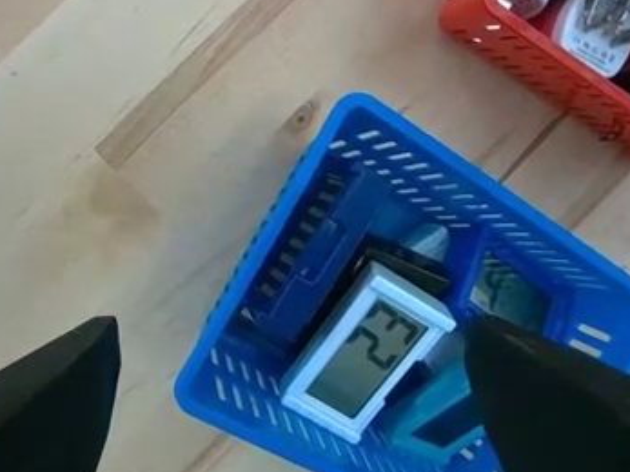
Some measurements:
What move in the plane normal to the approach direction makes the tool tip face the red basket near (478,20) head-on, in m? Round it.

0.07 meters right and 0.06 meters up.

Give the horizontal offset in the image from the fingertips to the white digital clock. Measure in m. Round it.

0.04 meters right.

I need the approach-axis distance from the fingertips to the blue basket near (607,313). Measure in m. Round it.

0.11 meters.

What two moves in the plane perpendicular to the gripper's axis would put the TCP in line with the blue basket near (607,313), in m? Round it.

0.13 meters right and 0.05 meters down.

